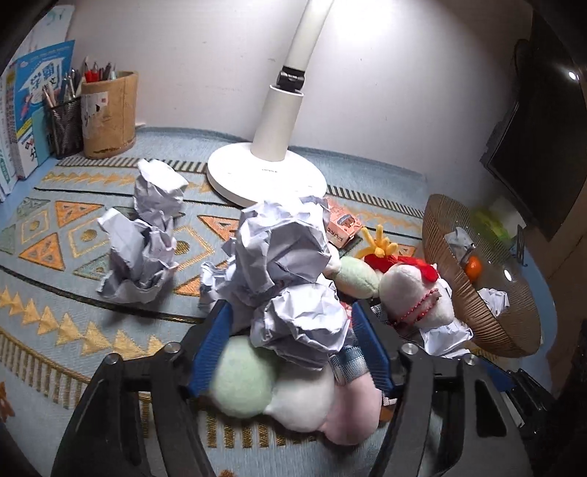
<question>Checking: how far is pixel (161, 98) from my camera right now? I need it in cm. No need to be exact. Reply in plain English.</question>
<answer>The camera is separated from pixel (161, 98) by 26 cm.</answer>
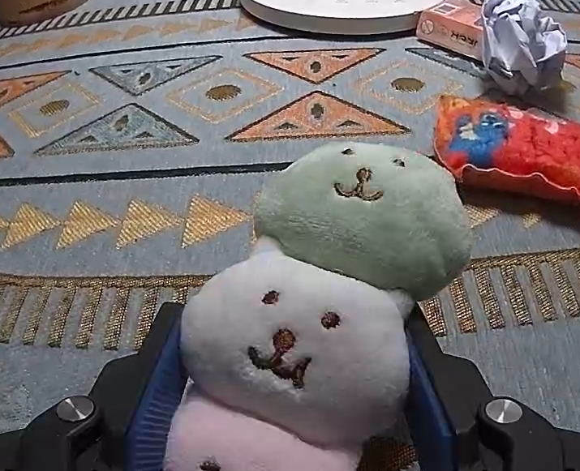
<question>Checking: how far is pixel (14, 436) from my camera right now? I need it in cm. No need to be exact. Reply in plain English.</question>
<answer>The camera is separated from pixel (14, 436) by 8 cm.</answer>
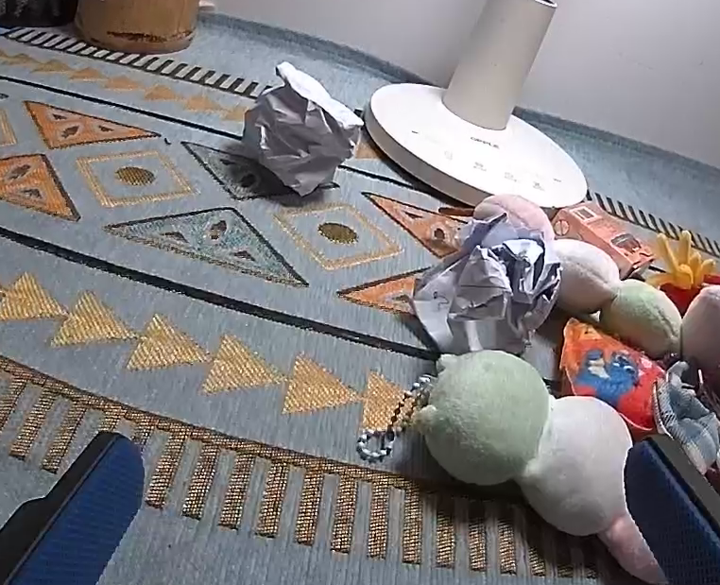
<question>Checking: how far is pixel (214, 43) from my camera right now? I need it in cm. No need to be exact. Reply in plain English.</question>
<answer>The camera is separated from pixel (214, 43) by 41 cm.</answer>
